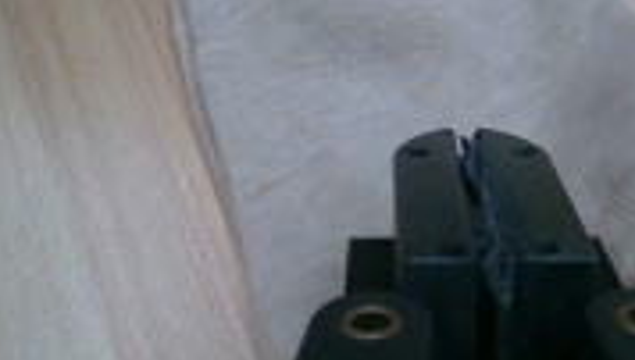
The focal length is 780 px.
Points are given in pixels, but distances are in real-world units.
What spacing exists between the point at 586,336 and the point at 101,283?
104mm

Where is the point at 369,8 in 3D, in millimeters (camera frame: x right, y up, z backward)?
(11, 36, -159)

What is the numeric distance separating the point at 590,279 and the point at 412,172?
0.081 ft

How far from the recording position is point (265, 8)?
16.3 cm

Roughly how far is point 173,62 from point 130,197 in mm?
30

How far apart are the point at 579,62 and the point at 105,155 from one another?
0.094m

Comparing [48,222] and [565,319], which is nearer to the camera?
[565,319]

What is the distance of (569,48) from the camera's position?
147 millimetres

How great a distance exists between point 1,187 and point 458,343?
116 mm

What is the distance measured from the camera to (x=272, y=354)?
0.448 feet

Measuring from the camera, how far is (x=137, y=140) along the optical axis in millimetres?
157

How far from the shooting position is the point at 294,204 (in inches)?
5.73

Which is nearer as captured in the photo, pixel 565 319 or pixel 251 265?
pixel 565 319

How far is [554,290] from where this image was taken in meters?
0.066

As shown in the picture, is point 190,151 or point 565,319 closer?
point 565,319

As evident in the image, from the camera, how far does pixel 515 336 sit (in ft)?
0.220

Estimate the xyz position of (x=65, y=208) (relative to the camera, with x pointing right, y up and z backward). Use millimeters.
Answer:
(-47, -5, -154)

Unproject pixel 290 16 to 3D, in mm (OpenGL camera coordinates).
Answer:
(-5, 34, -162)

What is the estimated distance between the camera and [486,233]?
0.076 meters

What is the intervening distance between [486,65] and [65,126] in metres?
0.085

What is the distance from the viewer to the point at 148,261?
147 mm
